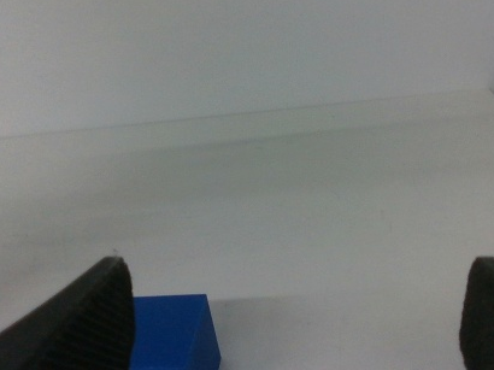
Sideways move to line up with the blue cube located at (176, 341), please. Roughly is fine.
left 5 centimetres
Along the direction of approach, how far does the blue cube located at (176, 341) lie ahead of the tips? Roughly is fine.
13 centimetres
